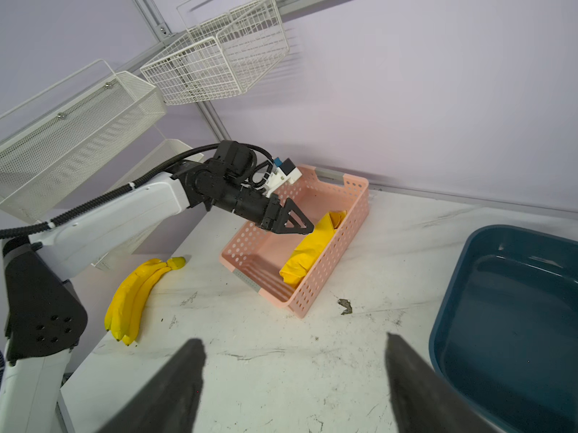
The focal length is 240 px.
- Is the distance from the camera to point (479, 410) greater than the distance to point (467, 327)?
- No
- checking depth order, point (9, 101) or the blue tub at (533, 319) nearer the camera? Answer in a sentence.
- The blue tub at (533, 319) is nearer the lens.
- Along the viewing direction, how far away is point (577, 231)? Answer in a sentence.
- It's about 0.379 meters away.
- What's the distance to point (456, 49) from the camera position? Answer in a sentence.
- It's 0.342 meters away.
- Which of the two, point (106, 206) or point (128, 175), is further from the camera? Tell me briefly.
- Point (128, 175), I'd say.
